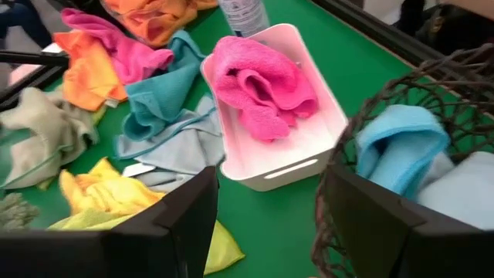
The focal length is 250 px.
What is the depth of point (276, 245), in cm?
29.0
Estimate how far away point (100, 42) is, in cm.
53.8
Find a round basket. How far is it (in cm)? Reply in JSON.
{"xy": [461, 72], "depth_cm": 22.2}
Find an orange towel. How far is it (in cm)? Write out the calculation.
Pixel: (93, 85)
Opposite edges: (63, 76), (109, 59)
Apparent span = √((109 − 63)² + (76 − 59)²) = 49 px
Physical span ≈ 10.4 cm
Depth = focal length × physical span / apparent span = 250 × 10.4 / 49 = 53.1 cm
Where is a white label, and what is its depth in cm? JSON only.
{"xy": [244, 11], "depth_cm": 34.4}
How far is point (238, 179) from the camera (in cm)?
25.8
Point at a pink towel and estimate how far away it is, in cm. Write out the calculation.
Pixel: (261, 84)
Opposite edges: (220, 40), (295, 124)
Apparent span = √((295 − 220)² + (124 − 40)²) = 113 px
Physical span ≈ 14.8 cm
Depth = focal length × physical span / apparent span = 250 × 14.8 / 113 = 32.7 cm
